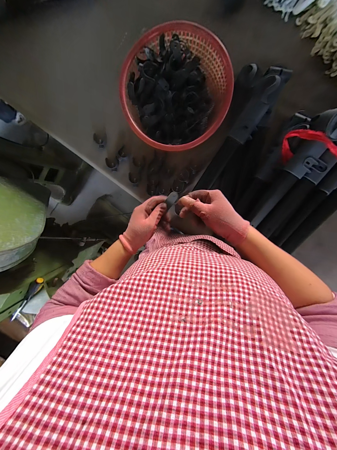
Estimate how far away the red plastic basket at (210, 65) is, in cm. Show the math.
Opposite edges: (176, 20), (176, 151)
Actual size across the line of sight ≈ 38.6 cm
Size in pixels = 151 - 20 = 131 px
Focal length ≈ 160 px
Distance = focal length · actual size / size in pixels = 160 · 38.6 / 131 = 47.1 cm
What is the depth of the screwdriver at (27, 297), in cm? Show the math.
Opposite edges: (44, 279), (10, 319)
Actual size across the line of sight ≈ 19.2 cm
Size in pixels = √((44 - 10)² + (319 - 279)²) = 52 px
Distance = focal length · actual size / size in pixels = 160 · 19.2 / 52 = 59.1 cm
